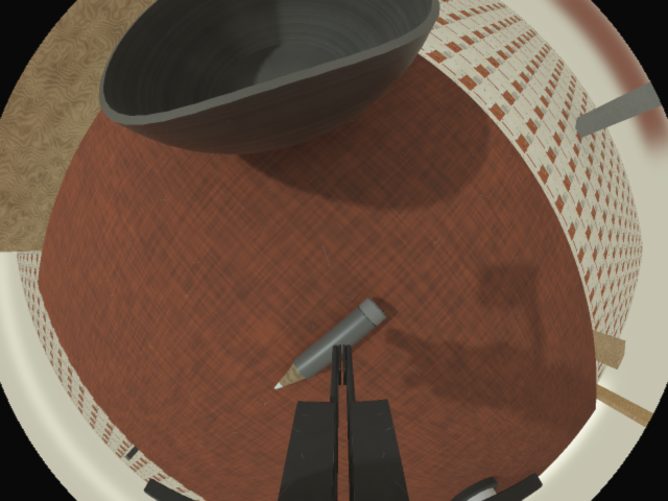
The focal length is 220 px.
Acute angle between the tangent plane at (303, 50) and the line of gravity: 90°
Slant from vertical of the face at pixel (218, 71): 38°
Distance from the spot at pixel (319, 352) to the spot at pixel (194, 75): 9.3 in
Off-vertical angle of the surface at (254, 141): 11°
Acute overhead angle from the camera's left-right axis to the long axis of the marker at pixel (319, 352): 42°
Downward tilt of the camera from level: 88°
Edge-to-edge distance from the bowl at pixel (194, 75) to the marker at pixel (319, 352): 4.0 in
